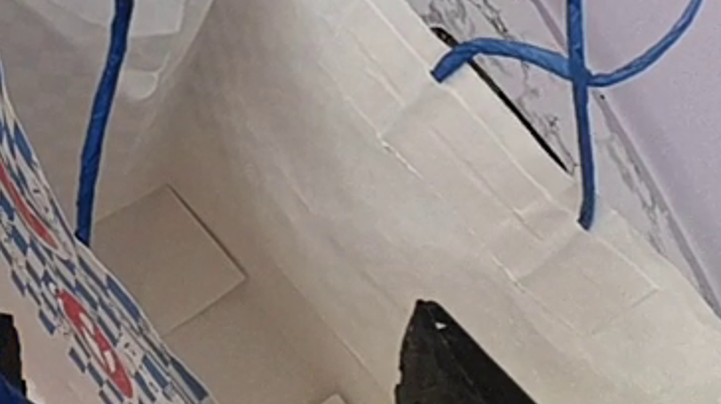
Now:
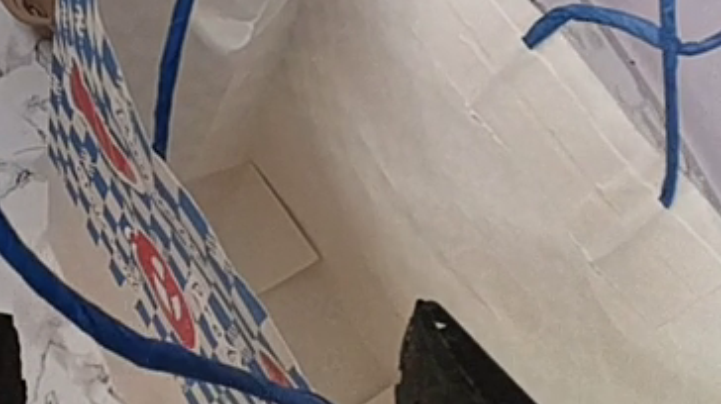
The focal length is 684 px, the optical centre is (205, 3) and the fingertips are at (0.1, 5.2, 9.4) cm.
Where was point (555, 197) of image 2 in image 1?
[474, 221]
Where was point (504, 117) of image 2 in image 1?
[416, 148]
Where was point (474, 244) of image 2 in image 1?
[398, 265]
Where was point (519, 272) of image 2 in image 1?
[445, 290]
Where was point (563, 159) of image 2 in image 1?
[479, 186]
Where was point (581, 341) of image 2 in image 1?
[512, 353]
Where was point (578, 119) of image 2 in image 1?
[492, 149]
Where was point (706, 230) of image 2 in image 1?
[628, 248]
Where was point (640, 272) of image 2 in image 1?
[564, 288]
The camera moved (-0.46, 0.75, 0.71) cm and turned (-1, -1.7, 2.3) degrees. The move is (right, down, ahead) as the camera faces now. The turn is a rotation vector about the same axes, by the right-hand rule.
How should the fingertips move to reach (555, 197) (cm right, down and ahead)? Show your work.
Match in image 1: (474, 221)
Lens distortion: too large to triangulate
Estimated depth ≈ 21.1 cm
Right of the camera ≈ 12.2 cm
Down from the camera ≈ 6.8 cm
Offset = (right, down, depth) - fingertips = (12.2, 6.8, 21.1) - (0.1, 5.2, 9.4) = (12.1, 1.6, 11.7) cm
Would the fingertips close on that exact spot? no
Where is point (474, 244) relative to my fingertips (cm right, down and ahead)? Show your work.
Match in image 1: (398, 265)
Lens distortion: too large to triangulate
Estimated depth ≈ 26.1 cm
Right of the camera ≈ 11.3 cm
Down from the camera ≈ 10.2 cm
Offset = (right, down, depth) - fingertips = (11.3, 10.2, 26.1) - (0.1, 5.2, 9.4) = (11.2, 5.0, 16.7) cm
Would the fingertips close on that exact spot? no
